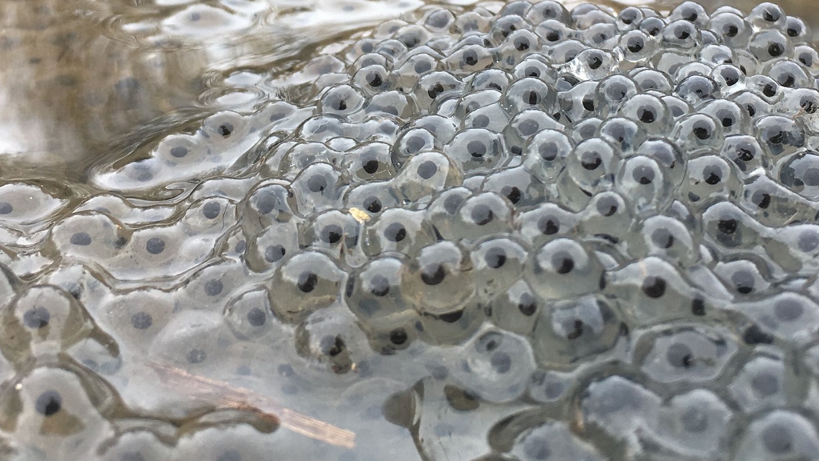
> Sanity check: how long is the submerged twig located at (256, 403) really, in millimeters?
19 mm end to end.
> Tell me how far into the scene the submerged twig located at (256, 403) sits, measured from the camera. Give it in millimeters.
The depth is 99 mm.
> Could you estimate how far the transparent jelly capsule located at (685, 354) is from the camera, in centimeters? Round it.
9 cm or so.
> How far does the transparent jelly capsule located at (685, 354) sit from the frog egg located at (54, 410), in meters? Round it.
Just about 0.05 m.
